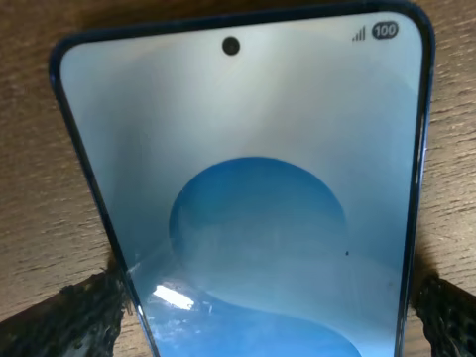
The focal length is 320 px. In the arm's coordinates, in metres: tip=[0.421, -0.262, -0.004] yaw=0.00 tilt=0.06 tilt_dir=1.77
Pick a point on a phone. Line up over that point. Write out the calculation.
Phone: pixel (245, 117)
Spot straight below the gripper: (275, 292)
Offset right in the picture ~ -0.007 m
Offset up in the picture ~ 0.053 m
Picture right, in the arm's axes = (cos(yaw), sin(yaw)) = (cos(0.00), sin(0.00)) = (1.000, 0.000)
Picture up, in the arm's axes = (-sin(yaw), cos(yaw)) = (0.000, 1.000)
Move = offset right * picture right + offset up * picture up = -0.007 * (1.000, 0.000) + 0.053 * (0.000, 1.000) = (-0.007, 0.053) m
Target = tip + move = (0.421, -0.262) + (-0.007, 0.053) = (0.414, -0.209) m
Distance to move = sqrt((-0.007)**2 + 0.053**2) = 0.053 m
Already lined up (within 0.02 m)? 0.053 >= 0.02, so no
